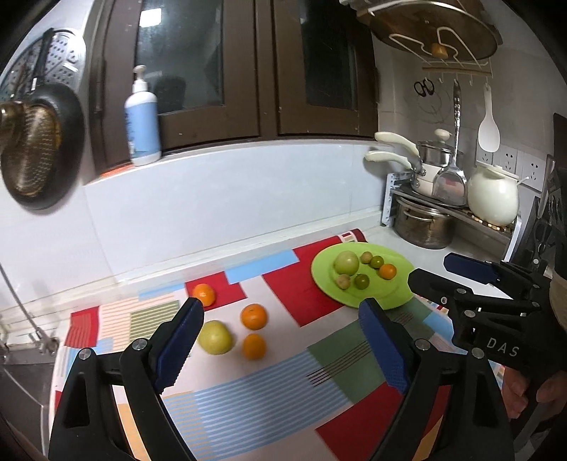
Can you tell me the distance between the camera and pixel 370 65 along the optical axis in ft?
1.540

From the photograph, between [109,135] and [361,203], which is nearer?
[109,135]

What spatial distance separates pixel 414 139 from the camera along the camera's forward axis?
1.836 ft

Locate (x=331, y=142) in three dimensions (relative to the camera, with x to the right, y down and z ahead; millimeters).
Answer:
(118, -232, 467)

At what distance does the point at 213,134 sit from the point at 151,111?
5.71 inches

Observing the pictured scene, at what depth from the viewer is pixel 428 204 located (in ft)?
1.484

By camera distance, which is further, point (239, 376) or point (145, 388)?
point (239, 376)

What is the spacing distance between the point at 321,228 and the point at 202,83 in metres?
0.429

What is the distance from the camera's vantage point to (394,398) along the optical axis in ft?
0.627

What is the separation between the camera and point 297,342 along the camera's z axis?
29.1cm

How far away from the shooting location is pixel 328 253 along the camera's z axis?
0.470m

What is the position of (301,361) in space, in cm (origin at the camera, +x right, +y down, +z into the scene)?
(2.6, 16.2, 26.2)

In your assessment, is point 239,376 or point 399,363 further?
point 239,376

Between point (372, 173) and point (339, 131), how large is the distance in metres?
0.148

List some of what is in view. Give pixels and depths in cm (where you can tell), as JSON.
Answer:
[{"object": "white jar", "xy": [493, 199]}, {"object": "pump bottle", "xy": [142, 121], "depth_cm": 26.9}, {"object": "green apple", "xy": [346, 262], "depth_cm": 40.3}, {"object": "yellow-green apple", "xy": [214, 337], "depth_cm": 25.8}, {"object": "green plate", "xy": [376, 296]}, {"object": "patterned mat", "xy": [248, 390], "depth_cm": 22.4}]

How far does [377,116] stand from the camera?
56.2 centimetres

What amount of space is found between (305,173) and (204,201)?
8.69 inches

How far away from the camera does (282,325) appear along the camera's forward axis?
323 mm
